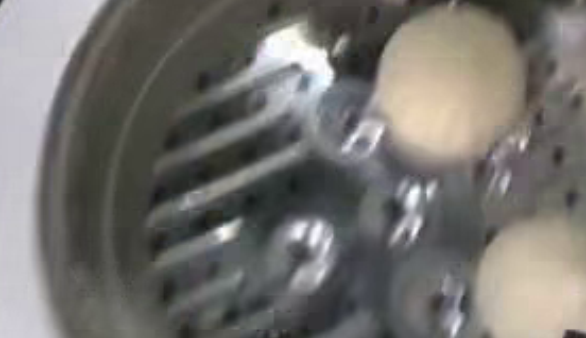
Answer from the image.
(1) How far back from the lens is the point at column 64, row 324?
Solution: 28.1 cm
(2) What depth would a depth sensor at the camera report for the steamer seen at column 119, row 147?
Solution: 36.6 cm
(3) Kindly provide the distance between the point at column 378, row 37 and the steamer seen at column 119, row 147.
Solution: 14.5 cm
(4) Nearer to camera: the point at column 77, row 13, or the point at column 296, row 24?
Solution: the point at column 296, row 24
